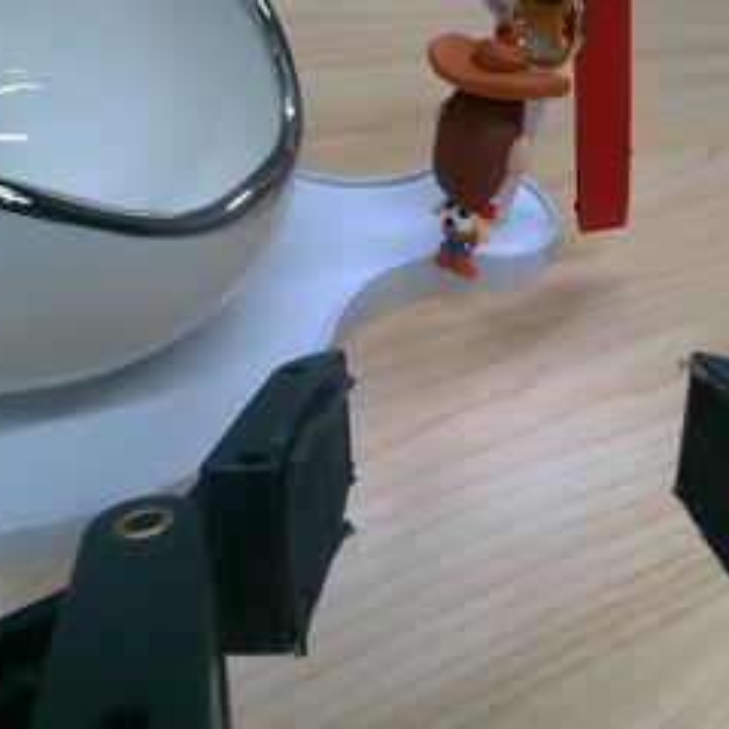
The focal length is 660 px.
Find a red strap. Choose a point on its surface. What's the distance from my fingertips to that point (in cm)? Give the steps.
Where the fingertips would meet: pixel (509, 408), depth ≈ 11.4 cm
Red strap: pixel (602, 62), depth ≈ 19.4 cm
Forward = object depth - fingertip depth = 19.4 - 11.4 = 8.0 cm
Right of the fingertips ≈ 3.5 cm
Down from the fingertips ≈ -9.7 cm
Straight-line distance = sqrt(forward^2 + right^2 + down^2) = sqrt(8.0^2 + 3.5^2 + (-9.7)^2) = 13.1 cm
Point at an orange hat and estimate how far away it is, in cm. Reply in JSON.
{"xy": [481, 65], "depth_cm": 17.7}
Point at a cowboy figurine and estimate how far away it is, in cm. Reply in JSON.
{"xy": [481, 144], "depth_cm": 18.4}
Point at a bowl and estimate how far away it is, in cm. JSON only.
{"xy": [56, 138], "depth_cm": 19.1}
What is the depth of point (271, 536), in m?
0.07
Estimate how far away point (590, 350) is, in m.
0.23
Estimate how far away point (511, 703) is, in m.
0.15
